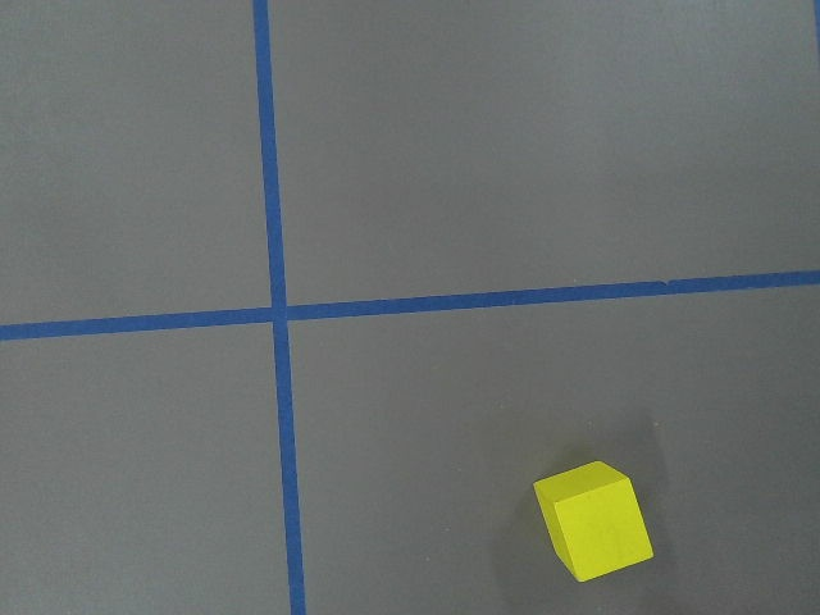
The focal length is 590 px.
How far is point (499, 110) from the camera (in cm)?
41.0
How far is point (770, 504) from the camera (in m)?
0.415
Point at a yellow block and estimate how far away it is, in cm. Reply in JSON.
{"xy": [587, 502], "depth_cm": 35.9}
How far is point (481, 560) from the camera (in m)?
0.402
